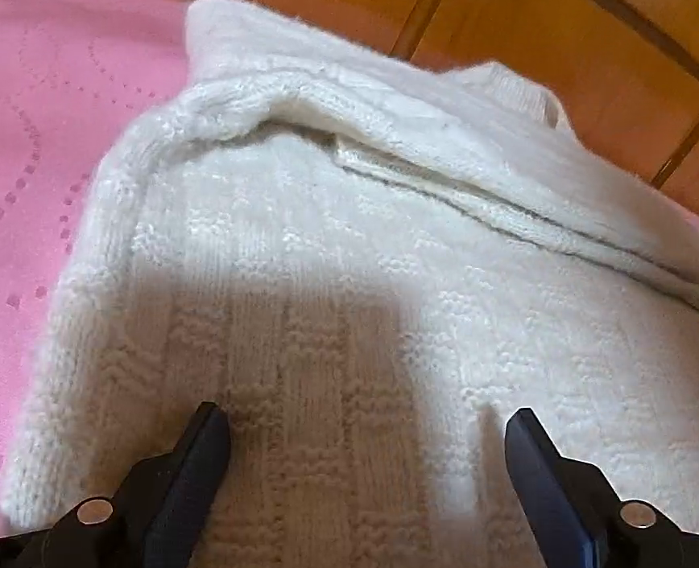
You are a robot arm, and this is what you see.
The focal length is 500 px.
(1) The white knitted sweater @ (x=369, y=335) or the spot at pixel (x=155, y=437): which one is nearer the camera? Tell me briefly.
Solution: The spot at pixel (x=155, y=437) is nearer the lens.
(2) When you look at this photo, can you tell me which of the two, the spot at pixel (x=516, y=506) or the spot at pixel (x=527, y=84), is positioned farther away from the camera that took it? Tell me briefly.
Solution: Farther: the spot at pixel (x=527, y=84)
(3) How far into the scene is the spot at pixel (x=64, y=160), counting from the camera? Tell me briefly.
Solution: I'd estimate 15 centimeters.
